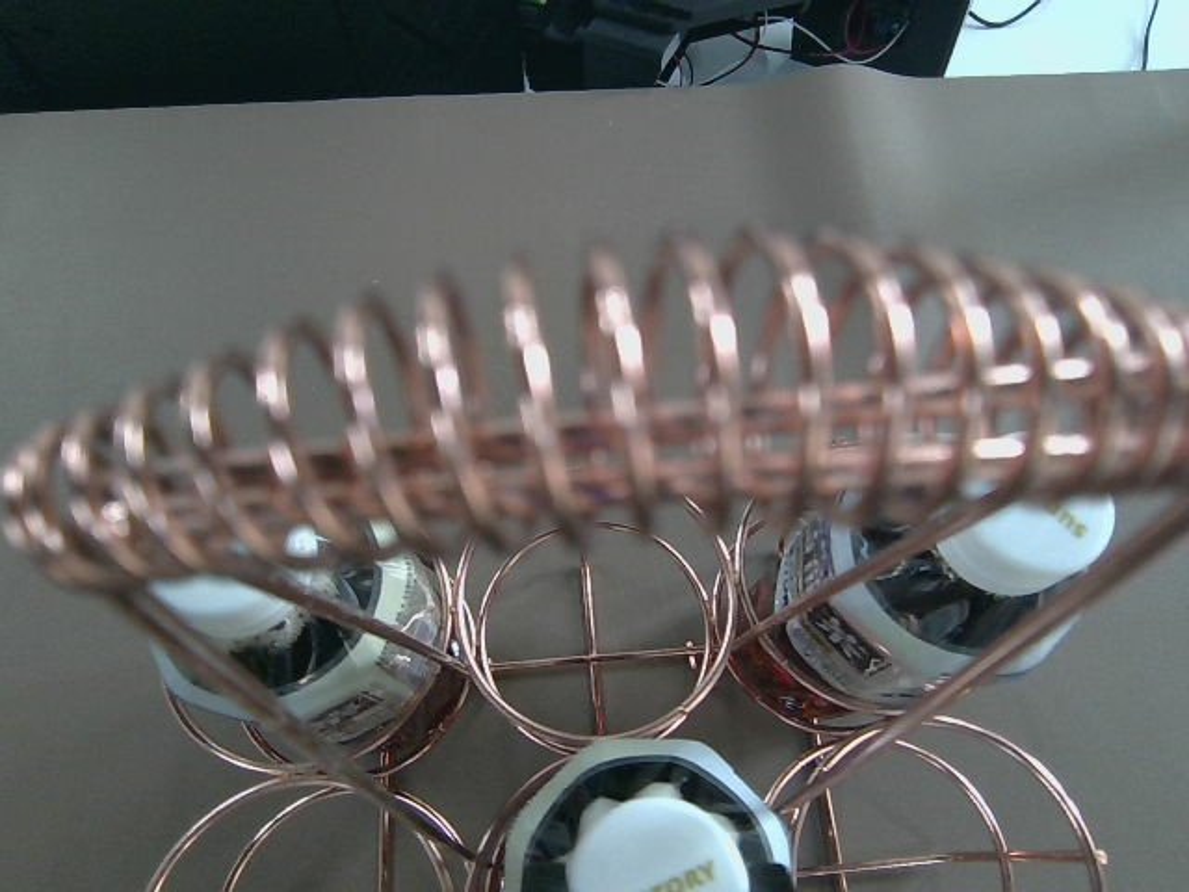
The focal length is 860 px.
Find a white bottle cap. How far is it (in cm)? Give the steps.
Location: (651, 846)
Opposite edges: (578, 838), (738, 838)
Apparent size = 738 - 578 = 160 px
Real size ≈ 2.9 cm
Depth = focal length · real size / apparent size = 860 · 2.9 / 160 = 15.6 cm
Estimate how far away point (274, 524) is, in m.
0.114
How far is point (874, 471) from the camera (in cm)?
10.6
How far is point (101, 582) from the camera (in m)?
0.113
